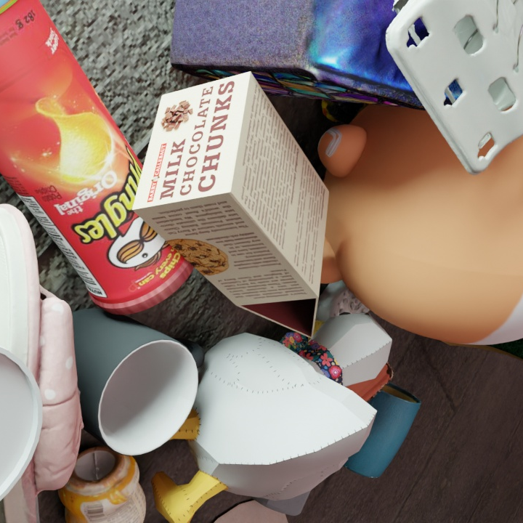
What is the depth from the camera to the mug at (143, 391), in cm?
50.1
